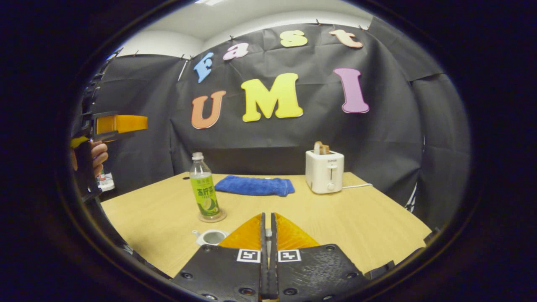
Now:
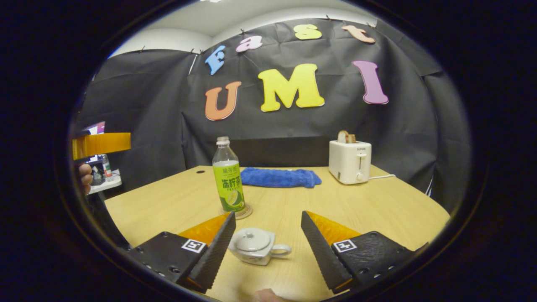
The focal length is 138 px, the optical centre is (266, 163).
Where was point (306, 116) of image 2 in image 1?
[284, 126]
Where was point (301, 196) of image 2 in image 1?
[273, 203]
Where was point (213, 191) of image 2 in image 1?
[193, 198]
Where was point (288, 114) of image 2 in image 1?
[268, 124]
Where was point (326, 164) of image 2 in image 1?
[303, 173]
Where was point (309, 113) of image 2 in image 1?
[288, 123]
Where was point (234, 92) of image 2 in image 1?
[218, 101]
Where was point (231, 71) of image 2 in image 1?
[217, 79]
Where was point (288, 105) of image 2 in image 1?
[267, 115]
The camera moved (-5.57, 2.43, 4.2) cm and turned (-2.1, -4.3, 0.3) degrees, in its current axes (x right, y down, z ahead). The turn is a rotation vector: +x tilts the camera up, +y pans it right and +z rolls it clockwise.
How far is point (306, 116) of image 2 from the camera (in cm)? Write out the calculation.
Same point in image 1: (284, 126)
Lens distortion: too large to triangulate
Estimated depth ≈ 68.0 cm
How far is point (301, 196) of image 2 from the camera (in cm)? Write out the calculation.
Same point in image 1: (273, 203)
Lens distortion: too large to triangulate
Estimated depth ≈ 41.2 cm
